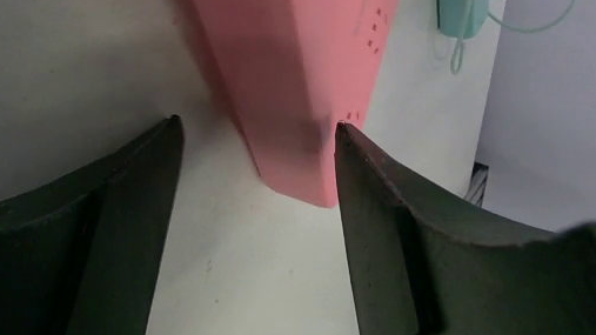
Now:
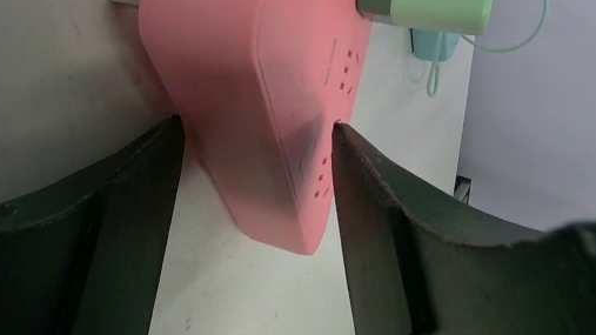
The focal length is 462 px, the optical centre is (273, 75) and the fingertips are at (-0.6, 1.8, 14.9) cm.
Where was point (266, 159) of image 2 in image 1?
[293, 102]
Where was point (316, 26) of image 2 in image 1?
out of view
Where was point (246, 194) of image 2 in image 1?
[271, 142]
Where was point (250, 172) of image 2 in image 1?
[277, 118]
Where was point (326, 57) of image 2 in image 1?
[356, 9]
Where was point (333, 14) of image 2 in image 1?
out of view
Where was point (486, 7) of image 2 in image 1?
out of view
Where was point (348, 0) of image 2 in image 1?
out of view
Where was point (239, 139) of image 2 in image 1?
[269, 80]
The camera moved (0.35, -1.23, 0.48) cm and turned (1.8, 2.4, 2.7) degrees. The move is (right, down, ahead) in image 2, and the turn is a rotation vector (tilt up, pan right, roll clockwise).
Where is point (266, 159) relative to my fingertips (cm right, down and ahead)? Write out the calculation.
In image 1: (293, 102)
Lens distortion: small
With the camera's turn undone = (293, 102) rotated by (-1.8, -2.4, -2.7) degrees = (275, 116)
Disparity in y = 116 - 159 = -43 px
Pixels from centre = 116 - 75 = 41 px
Depth = (focal length * move down - pixels from centre * move ahead) / disparity = (462 * (-1.23) - 41 * 0.48) / (-43) = (-568.26 - 19.68) / (-43) = -587.94 / (-43) = 13.7 cm
Right of the camera = (x - centre x) * depth / focal length = (266 - 273) * 13.7 / 462 = -0.2 cm
Down from the camera = (y - centre y) * depth / focal length = (159 - 75) * 13.7 / 462 = 2.5 cm
From the fingertips = (right, down, depth) - fingertips = (-0.2, 2.5, 13.7) - (-0.6, 1.8, 14.9) = (0.4, 0.7, -1.2) cm
Between the fingers? yes
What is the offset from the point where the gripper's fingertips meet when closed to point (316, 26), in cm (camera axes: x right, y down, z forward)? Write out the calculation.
In image 1: out of view, so can't triangulate
Estimated depth ≈ 13.2 cm
Right of the camera = (x - centre x) * depth / focal length = (316 - 273) * 13.2 / 462 = 1.2 cm
Down from the camera = (y - centre y) * depth / focal length = (26 - 75) * 13.2 / 462 = -1.4 cm
From the fingertips = (right, down, depth) - fingertips = (1.2, -1.4, 13.2) - (-0.6, 1.8, 14.9) = (1.8, -3.2, -1.7) cm
Between the fingers? no
